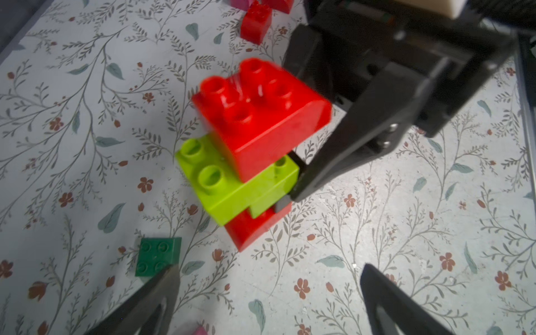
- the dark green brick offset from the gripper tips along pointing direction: 59 mm
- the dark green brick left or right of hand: Left
